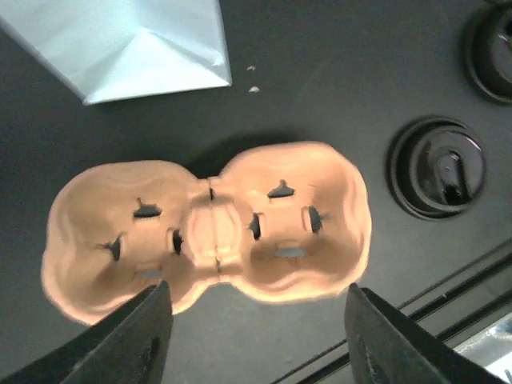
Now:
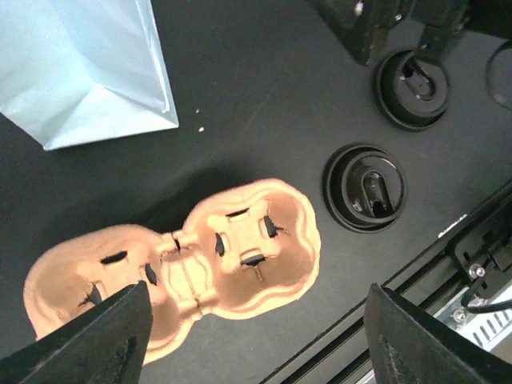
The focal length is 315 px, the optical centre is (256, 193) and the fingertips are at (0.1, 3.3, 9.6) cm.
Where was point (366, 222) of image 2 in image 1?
[434, 208]
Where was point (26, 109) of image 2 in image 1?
[67, 53]
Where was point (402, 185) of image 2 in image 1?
[484, 169]
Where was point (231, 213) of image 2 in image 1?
[274, 194]
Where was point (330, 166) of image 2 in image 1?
[398, 140]
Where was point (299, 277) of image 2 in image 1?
[342, 263]
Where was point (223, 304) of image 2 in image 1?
[246, 277]
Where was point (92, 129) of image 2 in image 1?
[137, 82]
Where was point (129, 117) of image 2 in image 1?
[177, 69]
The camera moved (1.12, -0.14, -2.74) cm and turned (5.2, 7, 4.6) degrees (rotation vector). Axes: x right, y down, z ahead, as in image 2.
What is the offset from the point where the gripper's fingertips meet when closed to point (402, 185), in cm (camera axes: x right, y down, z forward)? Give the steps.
Same point in image 1: (484, 169)
Lens distortion: small
Corrected for the turn = (484, 169) rotated by (-5.2, -7, -4.6) degrees = (428, 183)
Parallax in x = 428 - 402 = 26 px
Pixels from centre = 428 - 256 = 172 px
Depth = (focal length × move right - pixels from centre × move ahead) / parallax = (315 × 1.12 - 172 × (-2.74)) / 26 = (352.8 - (-471.28)) / 26 = 824.08 / 26 = 31.7 cm
Right of the camera = (x - centre x) × depth / focal length = (402 - 256) × 31.7 / 315 = 14.7 cm
Down from the camera = (y - centre y) × depth / focal length = (185 - 193) × 31.7 / 315 = -0.8 cm
Offset = (right, down, depth) - fingertips = (14.7, -0.8, 31.7) - (0.1, 3.3, 9.6) = (14.6, -4.1, 22.1) cm
Between the fingers? no
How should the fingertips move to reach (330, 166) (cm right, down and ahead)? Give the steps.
Same point in image 1: (398, 140)
Lens distortion: small, but the point shifts too little to triangulate reliably
Depth ≈ 30.9 cm
Right of the camera = (x - centre x) × depth / focal length = (330 - 256) × 30.9 / 315 = 7.3 cm
Down from the camera = (y - centre y) × depth / focal length = (166 - 193) × 30.9 / 315 = -2.6 cm
Offset = (right, down, depth) - fingertips = (7.3, -2.6, 30.9) - (0.1, 3.3, 9.6) = (7.2, -5.9, 21.3) cm
Between the fingers? no
